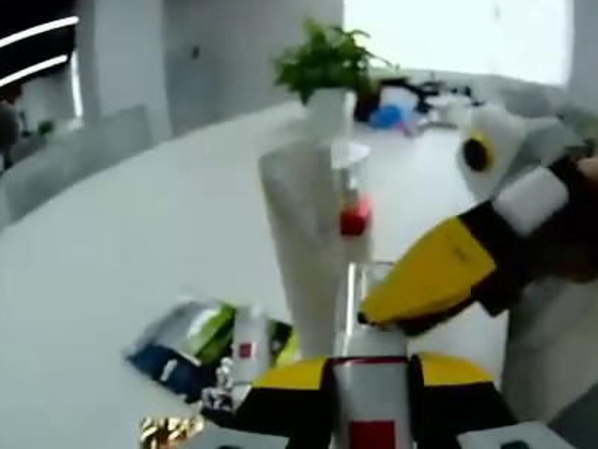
Relative to the camera, is point (256, 54) nearer than point (192, 116)? Yep.
I want to know how far point (339, 107) is from the camera. Give it in m. 0.96m.
For my depth test, please say which of point (199, 391) and point (534, 50) is the farther object. Point (534, 50).
Which object, point (396, 246) or point (119, 95), has more distance to the camera? Point (119, 95).
need distance point (256, 54) to point (199, 391)
Give it in m. 2.76m.
Straight-line distance, point (119, 95) to point (396, 246), in m? 2.65m.
How far is point (339, 107) from point (534, 50), in m? 1.72m.
